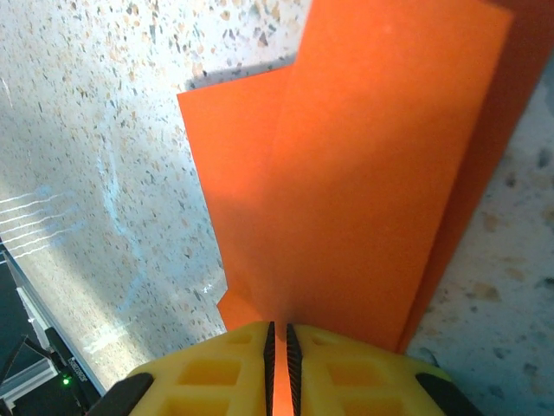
the depth at the table @ <104, 130>, in centimetres?
approx. 13.1 cm

Could you estimate how far point <107, 341> is from the camera, in centimetres?
approx. 26.2 cm

From the camera, how far is point <26, 235>, in centimetres?
approx. 35.2 cm

In this picture, how far from the camera is point <189, 243>, in centimetres?
approx. 11.6 cm

Out of point <251, 380> and point <37, 319>, which is closer in?
point <251, 380>

How far from the camera would you say point <275, 188> is, in centimetres?
approx. 7.8 cm

I'd like the distance from the camera to point <362, 347>. I need it in centimetres.
approx. 7.2 cm

